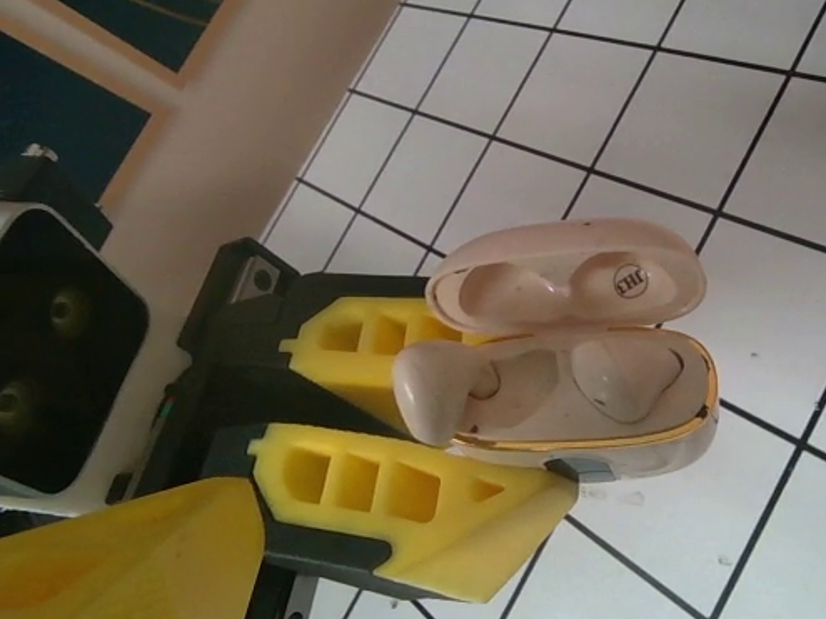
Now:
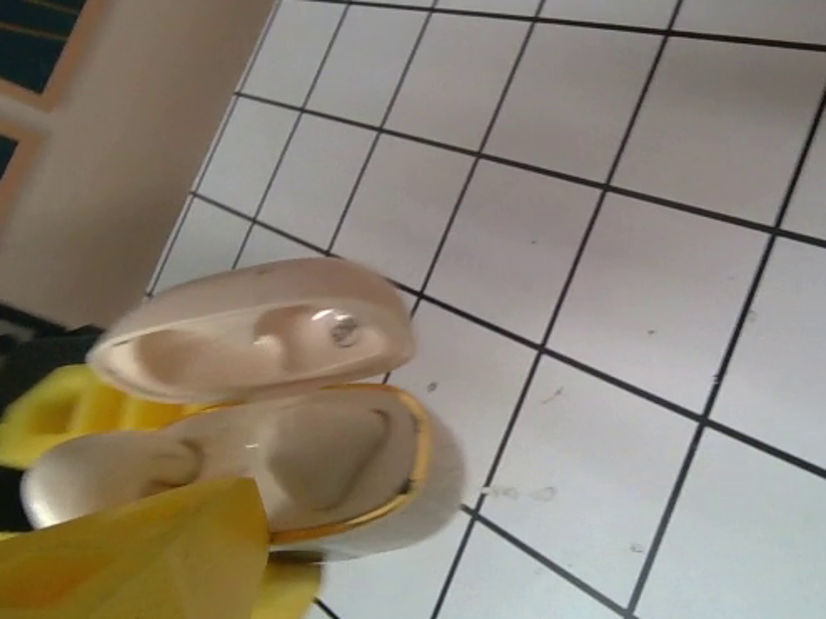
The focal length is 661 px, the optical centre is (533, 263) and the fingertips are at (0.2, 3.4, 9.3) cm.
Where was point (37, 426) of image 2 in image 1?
[325, 344]
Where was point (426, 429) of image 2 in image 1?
[712, 369]
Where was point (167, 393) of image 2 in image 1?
[464, 323]
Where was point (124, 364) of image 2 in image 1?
[449, 291]
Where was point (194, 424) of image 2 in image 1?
[495, 349]
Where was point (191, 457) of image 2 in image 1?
[495, 377]
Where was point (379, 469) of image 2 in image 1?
[678, 396]
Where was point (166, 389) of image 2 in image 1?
[465, 319]
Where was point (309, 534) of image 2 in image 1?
[608, 444]
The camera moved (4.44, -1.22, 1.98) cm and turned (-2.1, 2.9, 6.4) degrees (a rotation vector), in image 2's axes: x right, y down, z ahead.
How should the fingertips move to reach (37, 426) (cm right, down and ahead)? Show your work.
In image 1: (325, 344)
Lens distortion: small
With the camera's turn undone = (325, 344) rotated by (2.1, -2.9, -6.4) degrees = (298, 346)
Disparity in x = 298 - 37 = 261 px
Pixels from centre = 298 - 533 = -235 px
Depth = (focal length × move right - pixels from centre × move ahead) / disparity = (661 × 4.44 - (-235) × 1.98) / 261 = (2934.84 - (-465.3)) / 261 = 3400.14 / 261 = 13.0 cm
Right of the camera = (x - centre x) × depth / focal length = (37 - 533) × 13.0 / 661 = -9.8 cm
Down from the camera = (y - centre y) × depth / focal length = (426 - 263) × 13.0 / 661 = 3.2 cm
From the fingertips = (right, down, depth) - fingertips = (-9.8, 3.2, 13.0) - (0.2, 3.4, 9.3) = (-10.0, -0.2, 3.7) cm
Is that point where the fingertips would close? no
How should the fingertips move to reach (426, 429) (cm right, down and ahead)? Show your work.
In image 1: (712, 369)
Lens distortion: small
With the camera's turn undone = (712, 369) rotated by (2.1, -2.9, -6.4) degrees = (685, 325)
Disparity in x = 685 - 426 = 259 px
Pixels from centre = 685 - 533 = 152 px
Depth = (focal length × move right - pixels from centre × move ahead) / disparity = (661 × 4.44 - 152 × 1.98) / 259 = (2934.84 - 300.96) / 259 = 2633.88 / 259 = 10.2 cm
Right of the camera = (x - centre x) × depth / focal length = (426 - 533) × 10.2 / 661 = -1.7 cm
Down from the camera = (y - centre y) × depth / focal length = (429 - 263) × 10.2 / 661 = 2.6 cm
From the fingertips = (right, down, depth) - fingertips = (-1.7, 2.6, 10.2) - (0.2, 3.4, 9.3) = (-1.9, -0.8, 0.9) cm
Is that point where the fingertips would close? maybe
